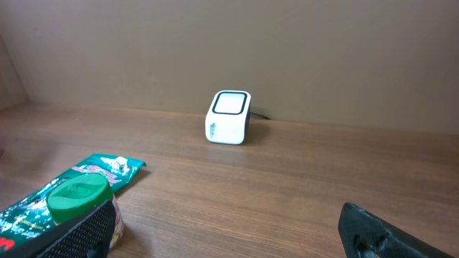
For the green packet at (26, 219), what's the left/right correction for the gripper (cm)? A rough figure will do.
The horizontal offset in the image from the tool tip to the green packet at (26, 219) is 28 cm left.
Work out how far the green packet at (26, 219) is from the camera's viewpoint. Measure in cm. A rough figure will do.
The distance between the lens and the green packet at (26, 219) is 32 cm.
Teleop check: in the wrist view, should I jog up or down to line up with the green packet at (26, 219), and how far (cm)? A rough figure will do.
Aligning the fingers with the green packet at (26, 219), as seen in the wrist camera, takes a vertical move of 18 cm down.
